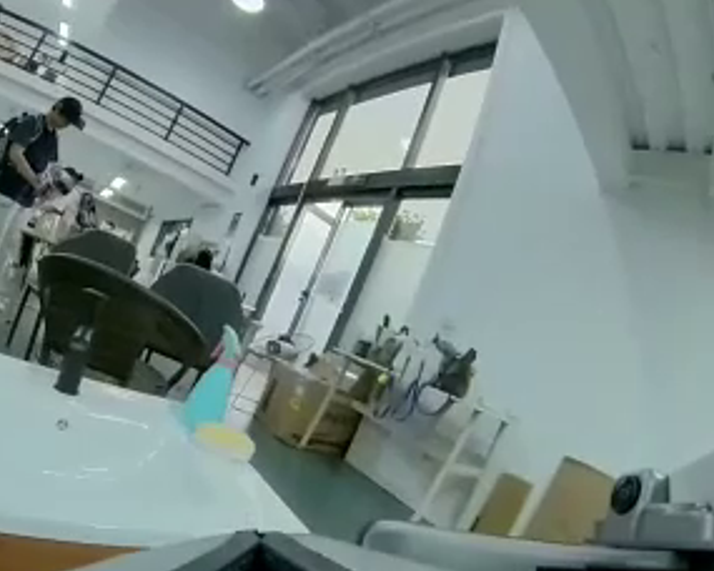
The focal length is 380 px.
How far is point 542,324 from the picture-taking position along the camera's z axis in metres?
2.44

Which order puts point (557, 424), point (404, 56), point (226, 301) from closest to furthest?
1. point (226, 301)
2. point (557, 424)
3. point (404, 56)

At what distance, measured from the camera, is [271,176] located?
5.89 metres

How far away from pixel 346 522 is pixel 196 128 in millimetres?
6139

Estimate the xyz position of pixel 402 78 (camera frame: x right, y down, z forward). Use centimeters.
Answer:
(69.1, -277.8, 503.3)

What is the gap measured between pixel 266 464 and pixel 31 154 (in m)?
2.51

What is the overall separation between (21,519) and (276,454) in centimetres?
215.5

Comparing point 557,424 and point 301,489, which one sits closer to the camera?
point 301,489

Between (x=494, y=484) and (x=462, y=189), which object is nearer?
(x=494, y=484)

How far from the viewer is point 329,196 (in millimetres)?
4909

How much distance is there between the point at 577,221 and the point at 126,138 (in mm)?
5793

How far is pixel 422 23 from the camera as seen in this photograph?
4.43 metres

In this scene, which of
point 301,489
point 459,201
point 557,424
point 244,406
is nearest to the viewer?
point 301,489

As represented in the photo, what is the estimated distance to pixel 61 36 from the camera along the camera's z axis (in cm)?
415.0

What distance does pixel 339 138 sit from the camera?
214.01 inches

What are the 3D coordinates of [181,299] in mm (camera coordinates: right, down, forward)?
(-727, 45, 1469)

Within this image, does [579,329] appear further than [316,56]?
No

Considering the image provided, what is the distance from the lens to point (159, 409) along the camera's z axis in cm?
60.7

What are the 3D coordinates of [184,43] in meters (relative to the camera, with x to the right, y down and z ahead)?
(-2.551, -4.063, 5.324)

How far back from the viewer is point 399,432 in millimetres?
2311

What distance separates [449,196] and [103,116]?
4.95 meters

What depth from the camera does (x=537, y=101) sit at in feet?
10.26

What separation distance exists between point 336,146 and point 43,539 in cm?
562.9
